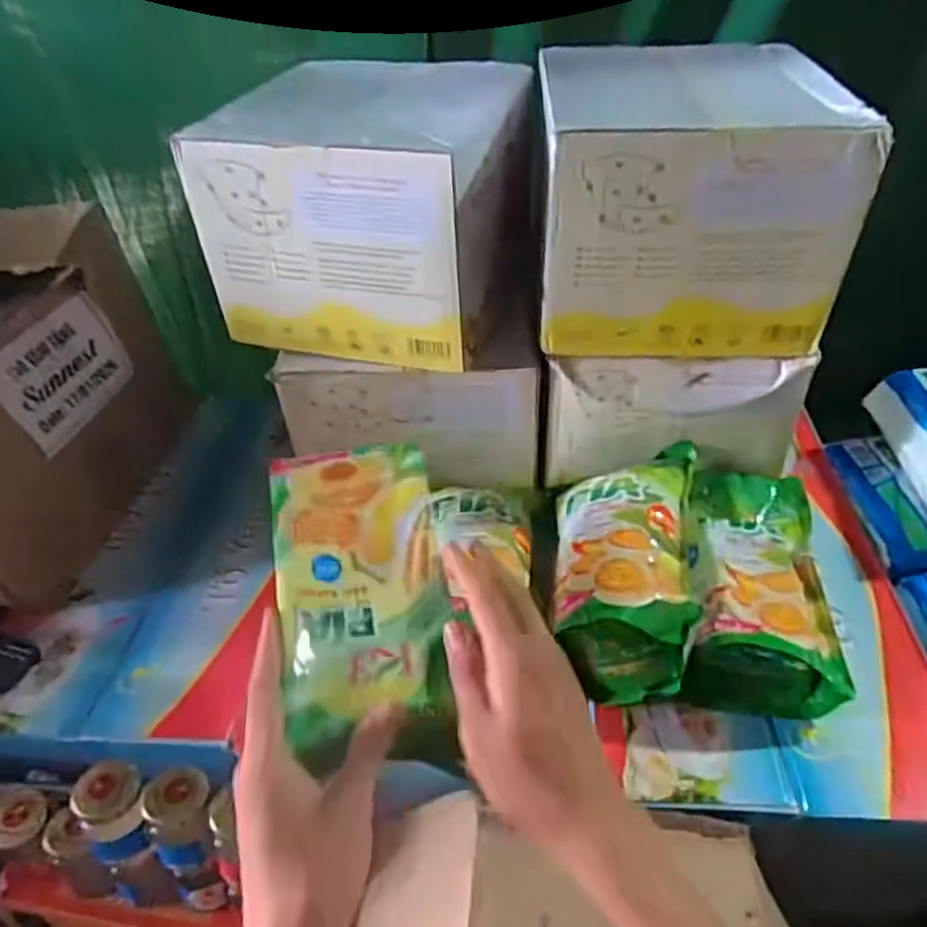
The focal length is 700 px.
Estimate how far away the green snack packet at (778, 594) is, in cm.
62.3
